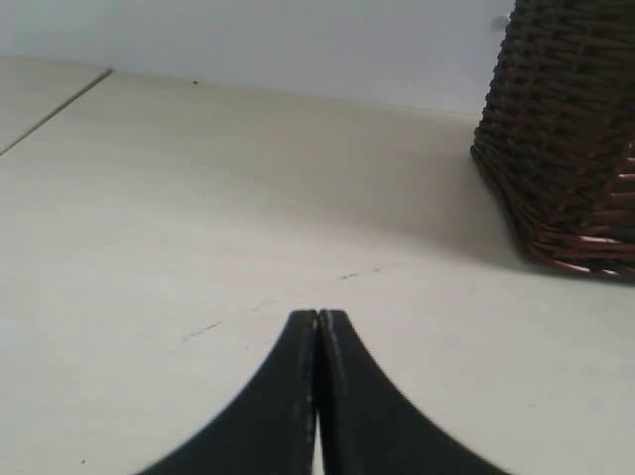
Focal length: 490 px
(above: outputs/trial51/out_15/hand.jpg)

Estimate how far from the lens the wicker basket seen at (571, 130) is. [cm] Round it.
37 cm.
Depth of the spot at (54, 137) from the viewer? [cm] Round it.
53 cm.
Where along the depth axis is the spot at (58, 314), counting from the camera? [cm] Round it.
33 cm.
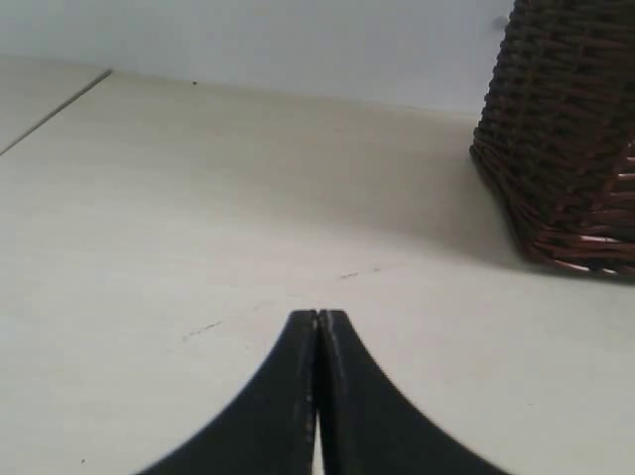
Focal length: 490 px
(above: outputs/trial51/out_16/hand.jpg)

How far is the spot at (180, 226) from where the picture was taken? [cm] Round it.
41 cm.
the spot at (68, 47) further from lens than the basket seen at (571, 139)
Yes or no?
Yes.
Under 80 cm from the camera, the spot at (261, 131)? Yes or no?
Yes.
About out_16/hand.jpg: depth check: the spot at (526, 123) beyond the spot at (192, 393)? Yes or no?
Yes.
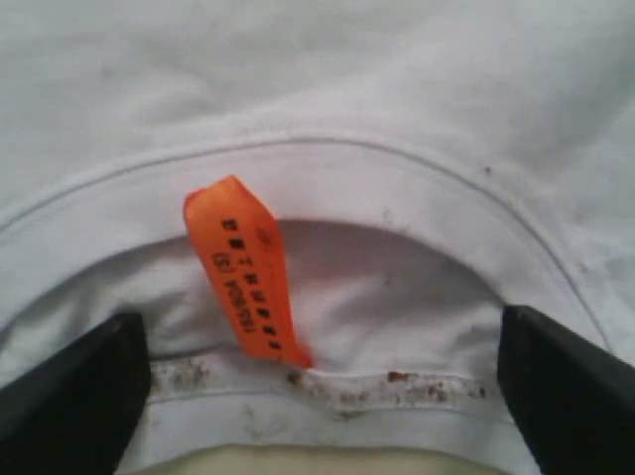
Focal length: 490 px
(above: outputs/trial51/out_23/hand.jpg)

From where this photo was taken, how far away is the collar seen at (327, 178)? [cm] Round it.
11 cm.
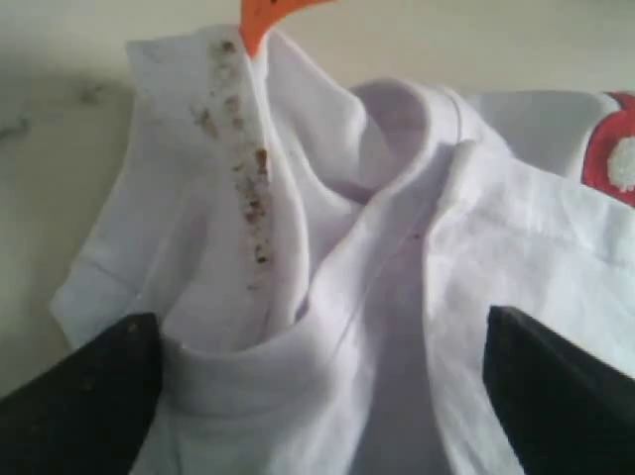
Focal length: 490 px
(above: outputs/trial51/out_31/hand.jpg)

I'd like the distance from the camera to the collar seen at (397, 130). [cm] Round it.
15 cm.
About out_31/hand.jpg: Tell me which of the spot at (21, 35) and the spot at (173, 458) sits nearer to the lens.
The spot at (173, 458).
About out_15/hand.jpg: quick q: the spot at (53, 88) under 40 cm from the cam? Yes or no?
No.
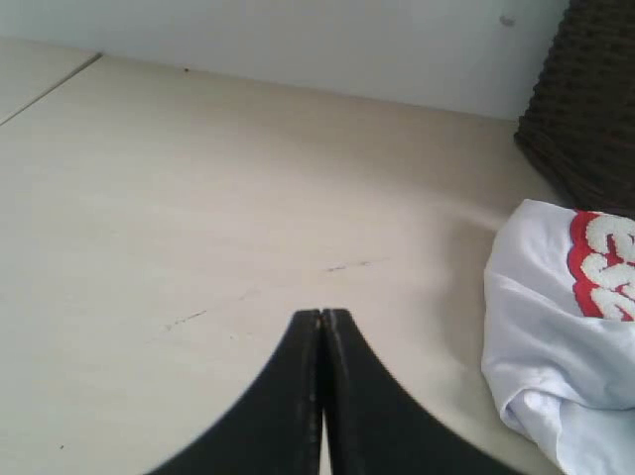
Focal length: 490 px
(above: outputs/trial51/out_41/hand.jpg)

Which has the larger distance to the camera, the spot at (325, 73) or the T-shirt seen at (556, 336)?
The spot at (325, 73).
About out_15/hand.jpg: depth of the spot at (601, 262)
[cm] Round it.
40 cm.
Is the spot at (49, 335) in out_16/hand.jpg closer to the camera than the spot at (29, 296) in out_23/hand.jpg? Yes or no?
No.
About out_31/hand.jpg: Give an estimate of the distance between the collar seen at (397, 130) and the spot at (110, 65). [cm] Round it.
9 cm.
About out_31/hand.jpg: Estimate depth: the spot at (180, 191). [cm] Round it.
13 cm.
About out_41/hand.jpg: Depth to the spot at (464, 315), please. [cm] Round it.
36 cm.
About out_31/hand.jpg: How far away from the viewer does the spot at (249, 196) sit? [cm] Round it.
12 cm.
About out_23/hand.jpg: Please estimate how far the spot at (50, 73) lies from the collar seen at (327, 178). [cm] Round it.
7 cm.
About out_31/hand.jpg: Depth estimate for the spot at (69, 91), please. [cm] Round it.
14 cm.
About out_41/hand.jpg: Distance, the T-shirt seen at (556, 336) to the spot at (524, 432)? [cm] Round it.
6 cm.
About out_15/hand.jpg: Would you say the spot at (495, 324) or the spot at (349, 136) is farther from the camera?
The spot at (349, 136).
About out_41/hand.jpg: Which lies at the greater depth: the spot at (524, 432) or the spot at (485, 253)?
The spot at (485, 253).
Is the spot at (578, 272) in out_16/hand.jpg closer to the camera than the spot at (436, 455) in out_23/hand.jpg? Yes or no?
No.
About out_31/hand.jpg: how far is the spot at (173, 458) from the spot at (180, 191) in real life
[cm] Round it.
6 cm.
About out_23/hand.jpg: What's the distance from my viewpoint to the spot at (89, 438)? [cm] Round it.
9 cm.
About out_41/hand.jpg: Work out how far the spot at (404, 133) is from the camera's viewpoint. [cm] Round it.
61 cm.
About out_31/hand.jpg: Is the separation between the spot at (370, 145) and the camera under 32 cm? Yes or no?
Yes.
